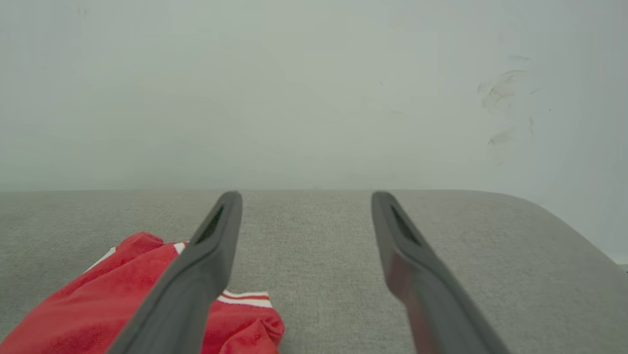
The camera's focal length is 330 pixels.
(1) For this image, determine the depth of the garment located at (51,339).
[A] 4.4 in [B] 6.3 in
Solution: B
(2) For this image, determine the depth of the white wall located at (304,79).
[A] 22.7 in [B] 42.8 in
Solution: A
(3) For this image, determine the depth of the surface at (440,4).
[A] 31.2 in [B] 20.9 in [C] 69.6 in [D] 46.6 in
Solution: B
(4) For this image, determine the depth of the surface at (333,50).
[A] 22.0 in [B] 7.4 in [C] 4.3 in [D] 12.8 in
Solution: A
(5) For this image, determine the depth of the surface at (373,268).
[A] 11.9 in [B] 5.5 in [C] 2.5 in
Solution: A
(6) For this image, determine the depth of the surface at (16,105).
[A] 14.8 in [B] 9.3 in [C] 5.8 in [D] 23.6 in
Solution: D
